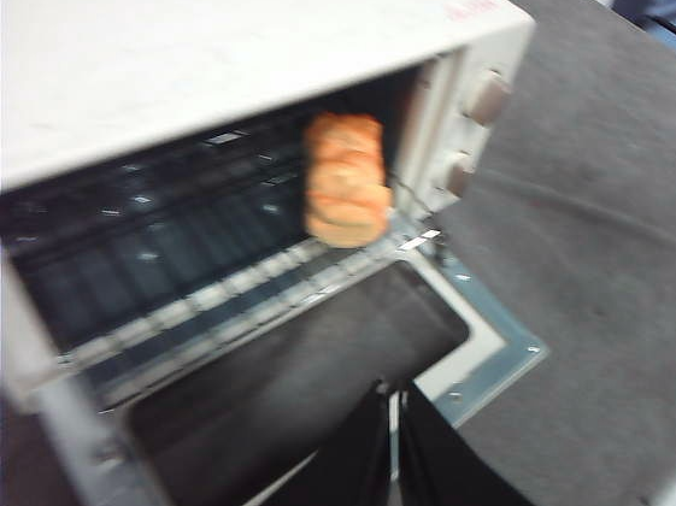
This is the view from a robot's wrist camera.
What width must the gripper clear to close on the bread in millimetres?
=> 54 mm or so.
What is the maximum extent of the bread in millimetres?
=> 98 mm, roughly.
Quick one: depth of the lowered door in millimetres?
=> I'd say 387 mm.
